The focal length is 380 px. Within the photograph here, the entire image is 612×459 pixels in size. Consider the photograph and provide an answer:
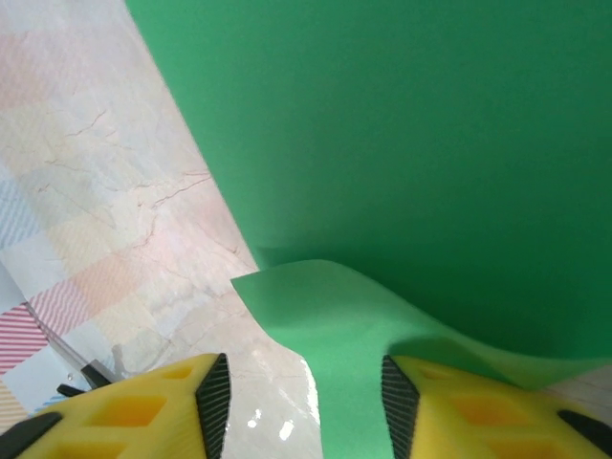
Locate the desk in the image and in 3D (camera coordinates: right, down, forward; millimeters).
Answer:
[143,191], at (-55, -14, 132)

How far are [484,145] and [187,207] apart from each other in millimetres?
89

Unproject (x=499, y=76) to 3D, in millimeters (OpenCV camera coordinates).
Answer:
(27, -21, 50)

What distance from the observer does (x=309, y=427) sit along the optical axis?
0.465ft

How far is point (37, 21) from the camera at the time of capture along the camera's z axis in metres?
0.120

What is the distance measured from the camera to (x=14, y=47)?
0.140 meters

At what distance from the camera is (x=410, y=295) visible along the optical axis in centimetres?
7.8

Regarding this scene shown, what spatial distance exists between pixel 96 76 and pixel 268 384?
0.123m

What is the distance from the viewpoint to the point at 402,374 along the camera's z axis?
7.7 cm

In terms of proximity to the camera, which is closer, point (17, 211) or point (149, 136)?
point (149, 136)

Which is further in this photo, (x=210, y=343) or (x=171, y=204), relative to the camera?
(x=210, y=343)

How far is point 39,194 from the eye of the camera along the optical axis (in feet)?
0.715

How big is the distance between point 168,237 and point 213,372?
71 millimetres

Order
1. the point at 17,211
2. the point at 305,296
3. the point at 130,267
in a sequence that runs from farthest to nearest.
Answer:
the point at 17,211 → the point at 130,267 → the point at 305,296

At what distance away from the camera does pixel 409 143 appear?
0.205ft

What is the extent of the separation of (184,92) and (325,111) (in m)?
0.042

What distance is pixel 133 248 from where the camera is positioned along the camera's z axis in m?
0.164

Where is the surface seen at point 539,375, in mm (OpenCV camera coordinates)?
(43, 26, 66)

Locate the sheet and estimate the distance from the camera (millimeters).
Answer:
(430,143), 60 millimeters
